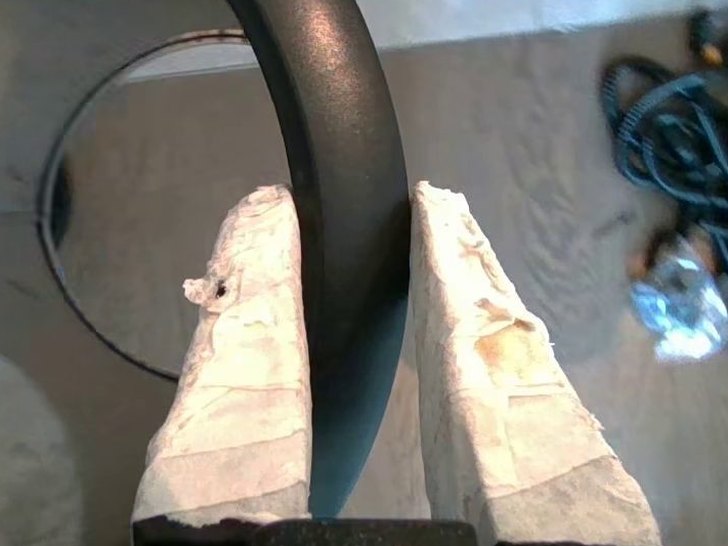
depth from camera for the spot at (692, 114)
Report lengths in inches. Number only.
42.7
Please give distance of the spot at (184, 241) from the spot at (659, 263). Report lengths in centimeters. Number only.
74.2
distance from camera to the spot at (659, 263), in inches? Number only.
42.8
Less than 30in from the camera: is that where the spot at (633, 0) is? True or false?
False.
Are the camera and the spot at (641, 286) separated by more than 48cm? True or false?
True.
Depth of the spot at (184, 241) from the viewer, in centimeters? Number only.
80.5
